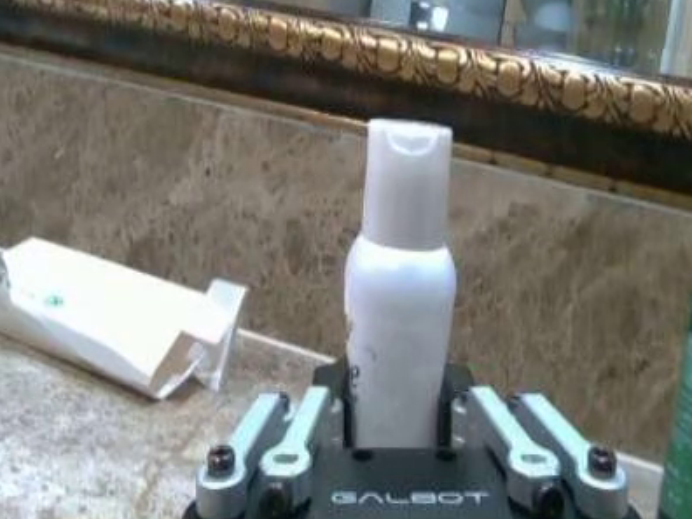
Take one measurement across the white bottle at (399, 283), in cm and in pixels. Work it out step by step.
Real size ≈ 3.6 cm
Edges: (345, 283), (456, 283)
Size in pixels = 456 - 345 = 111 px
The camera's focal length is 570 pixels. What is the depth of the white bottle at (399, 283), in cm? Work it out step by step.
Depth = focal length × real size / size in pixels = 570 × 3.6 / 111 = 18.5 cm
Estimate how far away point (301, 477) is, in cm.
12.8
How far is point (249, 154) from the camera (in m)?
0.416
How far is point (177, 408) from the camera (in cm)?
31.4
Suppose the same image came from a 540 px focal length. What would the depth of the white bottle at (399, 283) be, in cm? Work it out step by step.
Depth = focal length × real size / size in pixels = 540 × 3.6 / 111 = 17.5 cm
